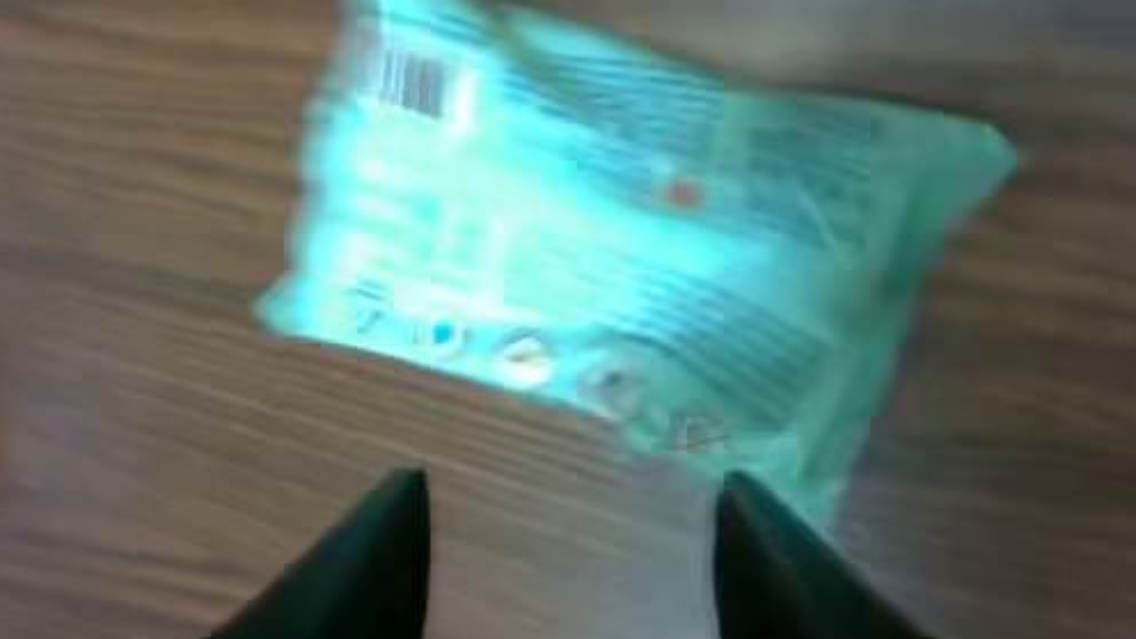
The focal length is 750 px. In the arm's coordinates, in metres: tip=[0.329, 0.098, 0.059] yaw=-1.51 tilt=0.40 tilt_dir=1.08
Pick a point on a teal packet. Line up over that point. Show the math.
Teal packet: pixel (612, 243)
Where the gripper would land: (680, 341)
Error right in the image ~ -0.015 m
Error up in the image ~ 0.020 m
Image right, in the arm's axes = (cos(yaw), sin(yaw)) = (cos(-1.51), sin(-1.51)) = (0.061, -0.998)
Image up, in the arm's axes = (-sin(yaw), cos(yaw)) = (0.998, 0.061)
Move = error right * image right + error up * image up = -0.015 * (0.061, -0.998) + 0.020 * (0.998, 0.061) = (0.019, 0.016) m
Goal = tip + move = (0.329, 0.098) + (0.019, 0.016) = (0.348, 0.114) m
Length of the move = sqrt(0.019**2 + 0.016**2) = 0.025 m
Lined up already (within 0.02 m)? 0.025 >= 0.02, so no
